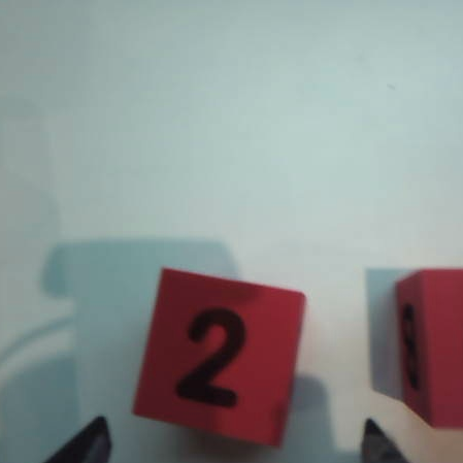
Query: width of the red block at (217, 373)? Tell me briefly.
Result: Around 5.0 cm, I'd say.
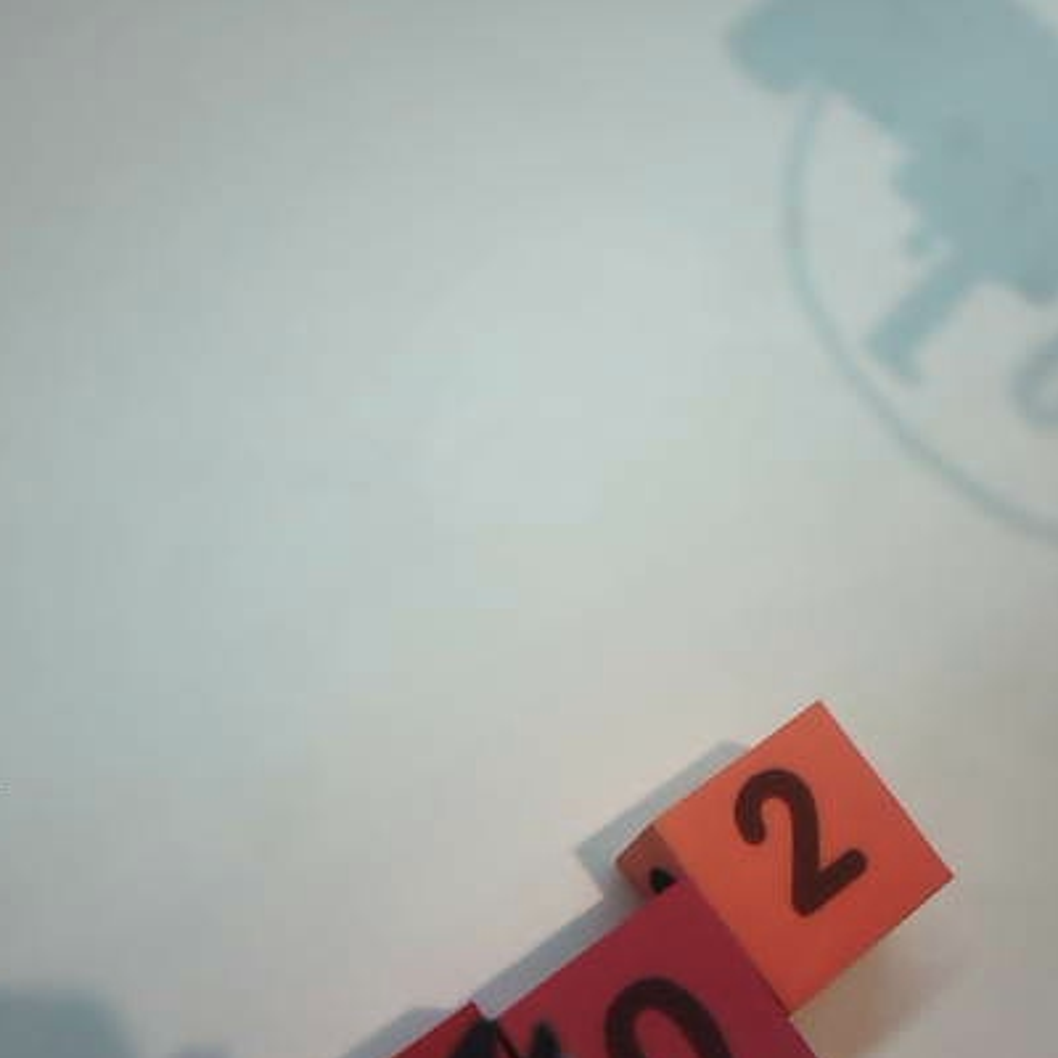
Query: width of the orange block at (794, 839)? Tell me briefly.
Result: Around 4.9 cm, I'd say.
